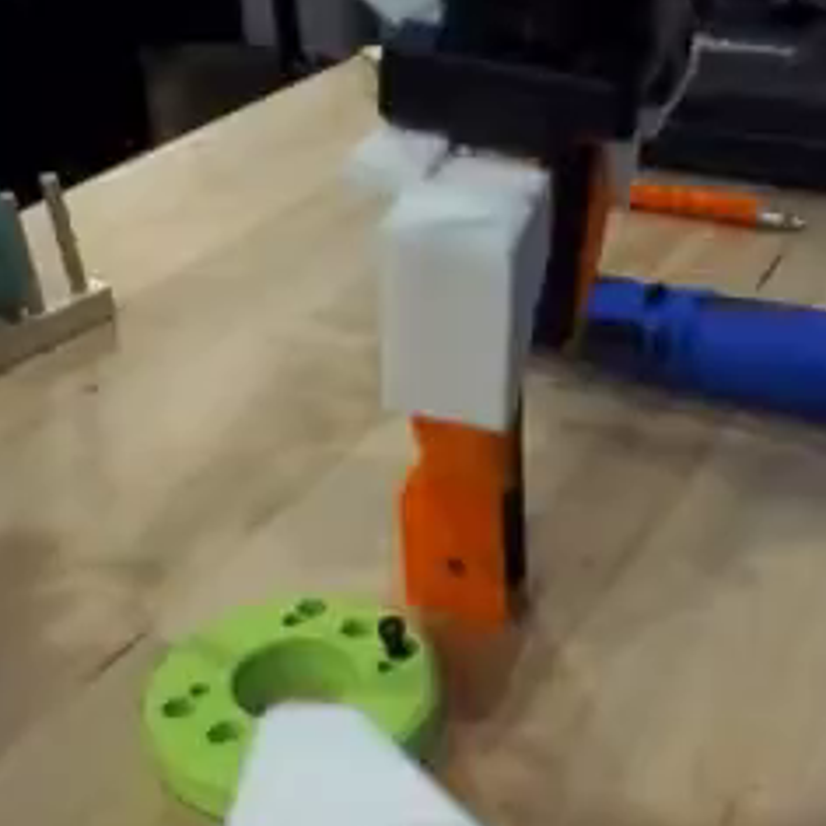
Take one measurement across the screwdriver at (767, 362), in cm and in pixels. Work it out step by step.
Physical size ≈ 4.3 cm
Edge pixels: (758, 407), (779, 307)
Size in the image = √((779 - 758)² + (407 - 307)²) = 102 px
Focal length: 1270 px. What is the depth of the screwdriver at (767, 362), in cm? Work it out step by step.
Distance = focal length × physical size / size in the image = 1270 × 4.3 / 102 = 53.5 cm
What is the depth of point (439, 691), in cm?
39.4
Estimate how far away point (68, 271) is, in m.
0.616
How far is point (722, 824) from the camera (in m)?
0.372
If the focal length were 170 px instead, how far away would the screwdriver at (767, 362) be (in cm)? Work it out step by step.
Distance = focal length × physical size / size in the image = 170 × 4.3 / 102 = 7.2 cm
